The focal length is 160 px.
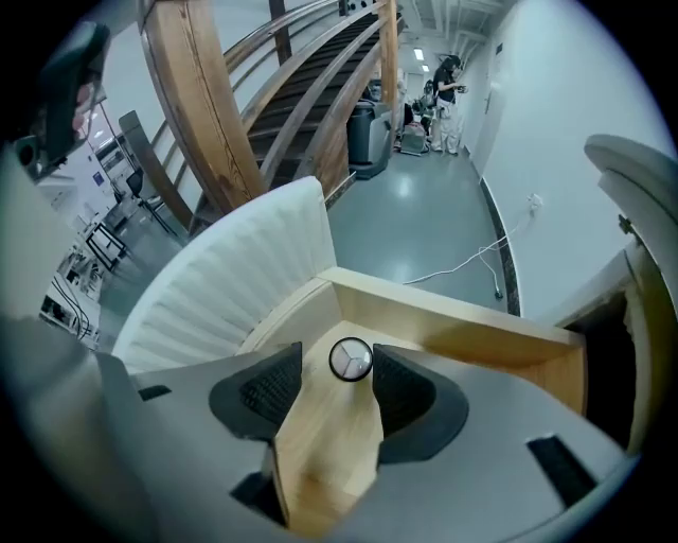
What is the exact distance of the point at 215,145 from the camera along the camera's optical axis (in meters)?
0.30

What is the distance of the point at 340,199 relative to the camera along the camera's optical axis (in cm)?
130.5

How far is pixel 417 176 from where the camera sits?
150.9cm

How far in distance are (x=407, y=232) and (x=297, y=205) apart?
3.564 feet

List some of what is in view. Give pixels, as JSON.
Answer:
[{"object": "silver cap", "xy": [350, 360]}]

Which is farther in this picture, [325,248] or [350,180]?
[350,180]

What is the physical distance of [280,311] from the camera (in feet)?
0.38

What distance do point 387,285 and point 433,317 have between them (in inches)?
1.71

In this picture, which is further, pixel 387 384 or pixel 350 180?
pixel 350 180

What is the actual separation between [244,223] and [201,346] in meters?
0.08

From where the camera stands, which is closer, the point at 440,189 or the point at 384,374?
the point at 384,374

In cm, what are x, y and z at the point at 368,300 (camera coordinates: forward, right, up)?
(12.7, 2.4, -2.7)

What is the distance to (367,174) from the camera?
1.42 metres

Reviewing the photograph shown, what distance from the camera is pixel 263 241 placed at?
3.28 inches

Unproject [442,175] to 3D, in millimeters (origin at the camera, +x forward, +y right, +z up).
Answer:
(1527, 1209, 1078)

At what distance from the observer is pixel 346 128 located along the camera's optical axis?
3.641 ft

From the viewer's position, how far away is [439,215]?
111.1 centimetres

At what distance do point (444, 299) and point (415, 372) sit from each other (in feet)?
0.21
